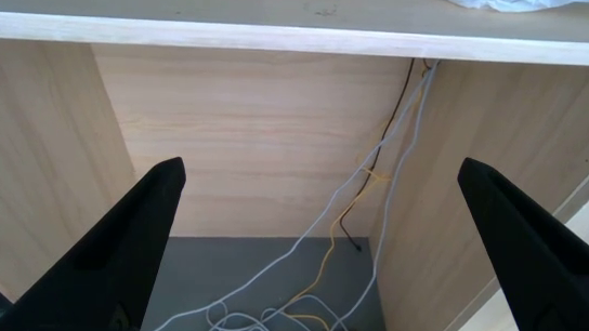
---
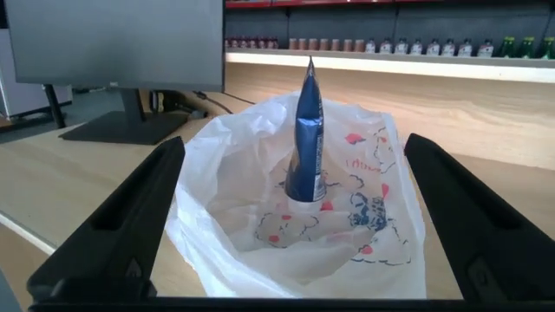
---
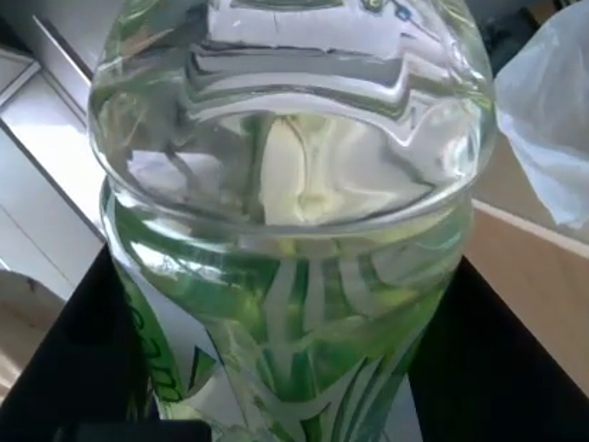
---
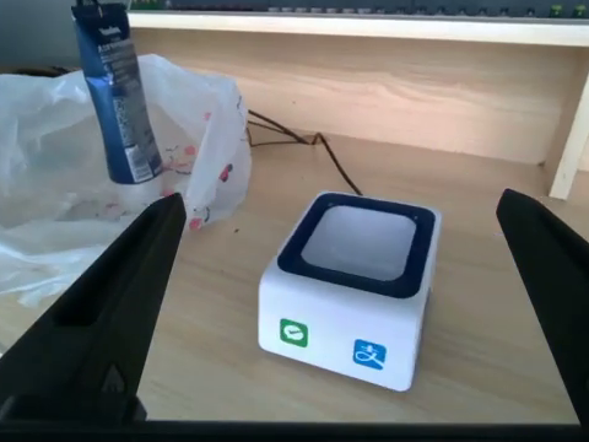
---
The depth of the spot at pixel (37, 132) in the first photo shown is 61.5 cm.
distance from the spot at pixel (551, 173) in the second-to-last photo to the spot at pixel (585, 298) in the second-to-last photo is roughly 89.3 cm
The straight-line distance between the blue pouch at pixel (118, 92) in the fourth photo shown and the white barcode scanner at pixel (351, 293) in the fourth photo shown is 31.6 cm.
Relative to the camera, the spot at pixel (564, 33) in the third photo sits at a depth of 49.3 cm.
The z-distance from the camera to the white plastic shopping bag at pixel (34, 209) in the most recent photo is 43.1 cm.
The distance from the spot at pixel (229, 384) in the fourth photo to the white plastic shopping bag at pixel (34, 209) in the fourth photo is 31.6 cm.
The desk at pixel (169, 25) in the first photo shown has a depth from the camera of 23.1 cm.
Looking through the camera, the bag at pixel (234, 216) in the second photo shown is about 35.4 cm away.
